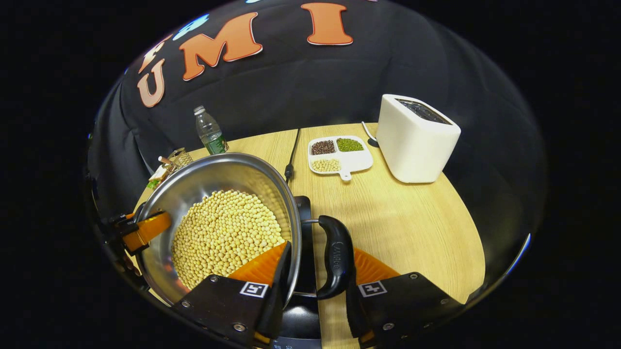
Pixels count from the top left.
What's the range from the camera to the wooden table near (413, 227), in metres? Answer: ~0.213 metres
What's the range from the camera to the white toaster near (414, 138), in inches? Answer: ~7.9 inches
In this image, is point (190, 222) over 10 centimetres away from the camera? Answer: Yes
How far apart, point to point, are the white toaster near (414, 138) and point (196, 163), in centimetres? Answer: ~35.2 centimetres
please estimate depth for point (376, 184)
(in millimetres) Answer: ~287 millimetres
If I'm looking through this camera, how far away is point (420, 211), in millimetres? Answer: ~230 millimetres
